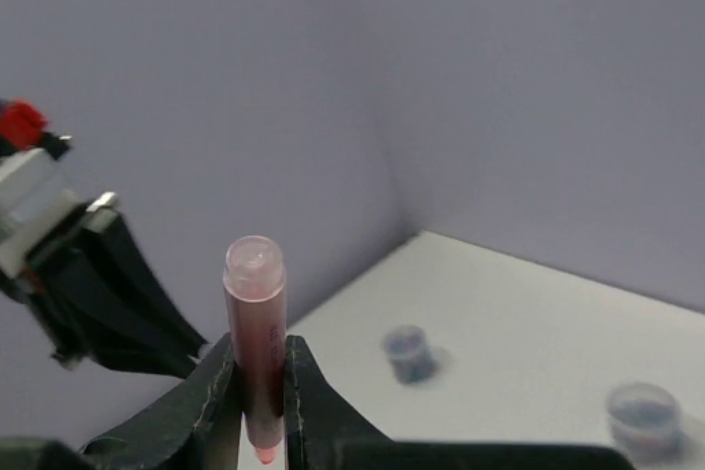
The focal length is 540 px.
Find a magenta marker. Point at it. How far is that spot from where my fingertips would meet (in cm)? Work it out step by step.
Where the fingertips would meet: pixel (264, 346), depth ≈ 14.9 cm
Magenta marker: pixel (255, 262), depth ≈ 9.8 cm
Ahead = object depth - fingertip depth = 9.8 - 14.9 = -5.1 cm
Right of the fingertips ≈ 0.0 cm
Down from the fingertips ≈ -2.2 cm
Total distance = √(ahead² + right² + down²) = √((-5.1)² + 0.0² + (-2.2)²) = 5.6 cm
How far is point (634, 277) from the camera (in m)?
0.679
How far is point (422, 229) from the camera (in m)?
1.027
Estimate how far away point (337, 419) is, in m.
0.087
